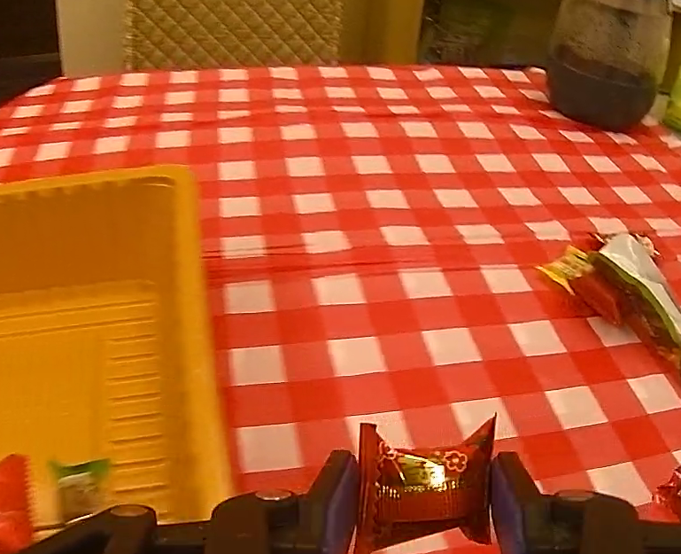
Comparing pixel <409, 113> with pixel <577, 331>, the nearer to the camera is pixel <577, 331>.
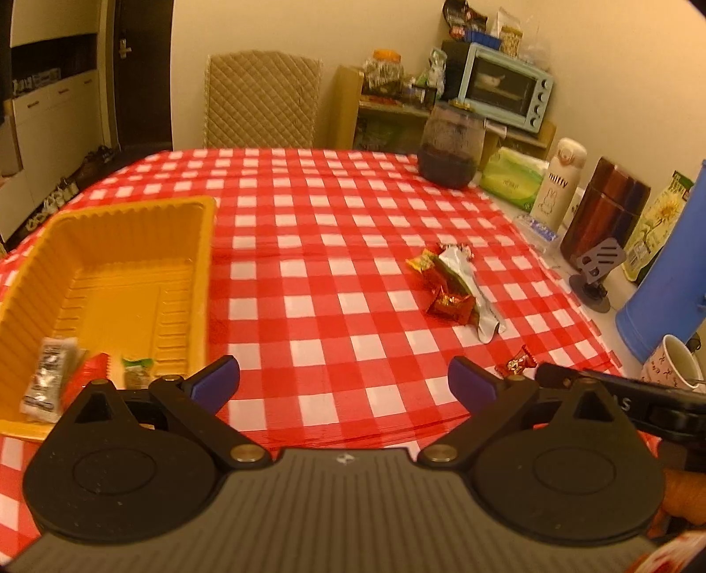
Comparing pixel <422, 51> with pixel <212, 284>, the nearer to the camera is pixel <212, 284>.
